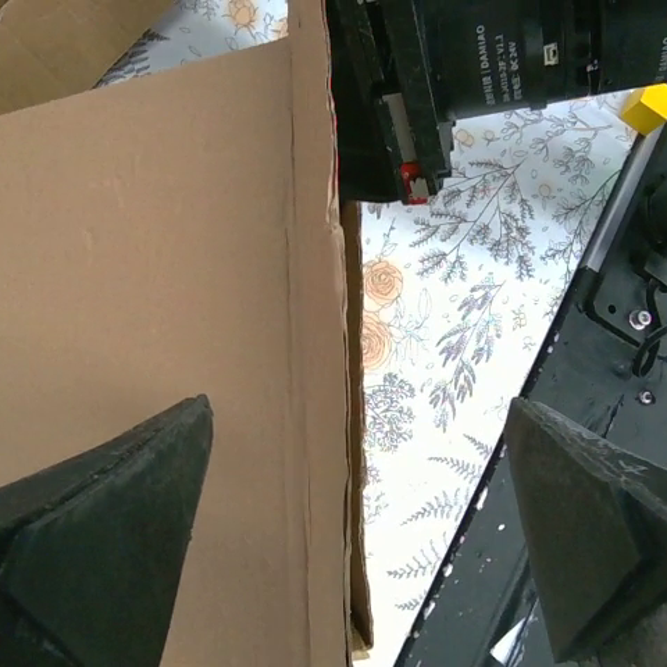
Which way must the box located at (147, 284) move, left or right in the image, to line up with the gripper? Answer in JSON. Answer: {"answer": "right"}
Would a 6.7 inches forward shift leave the gripper's fingertips beyond the box located at (147, 284)? Answer in JSON. Answer: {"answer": true}
